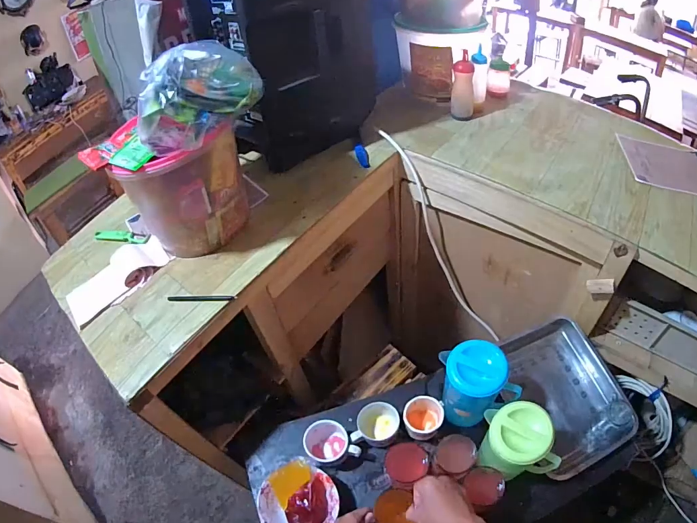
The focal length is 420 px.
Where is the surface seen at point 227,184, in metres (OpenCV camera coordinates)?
(-0.218, -0.136, 0.713)

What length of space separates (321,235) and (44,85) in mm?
3119

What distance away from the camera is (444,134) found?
97.2 cm

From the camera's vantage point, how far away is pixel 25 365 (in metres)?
1.662

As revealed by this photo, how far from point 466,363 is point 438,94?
26.53 inches

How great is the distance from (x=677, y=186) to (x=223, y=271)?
103.3 centimetres

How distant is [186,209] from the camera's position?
26.95 inches

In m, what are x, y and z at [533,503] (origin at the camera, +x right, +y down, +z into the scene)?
(0.360, 0.484, 0.661)

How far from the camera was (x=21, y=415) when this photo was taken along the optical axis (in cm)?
125.5

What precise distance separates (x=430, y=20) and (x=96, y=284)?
948mm

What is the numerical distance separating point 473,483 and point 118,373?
0.618 metres

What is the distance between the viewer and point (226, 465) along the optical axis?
0.799m

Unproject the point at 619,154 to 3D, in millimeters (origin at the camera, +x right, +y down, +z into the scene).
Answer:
(673, -268, 847)

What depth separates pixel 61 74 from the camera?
7.935 feet

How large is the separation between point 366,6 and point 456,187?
0.442m

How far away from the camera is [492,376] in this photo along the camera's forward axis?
65.6 cm

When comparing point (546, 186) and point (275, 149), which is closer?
point (546, 186)

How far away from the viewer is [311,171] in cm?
90.2

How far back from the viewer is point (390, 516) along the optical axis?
609 mm

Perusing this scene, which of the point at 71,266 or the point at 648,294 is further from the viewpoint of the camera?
the point at 648,294
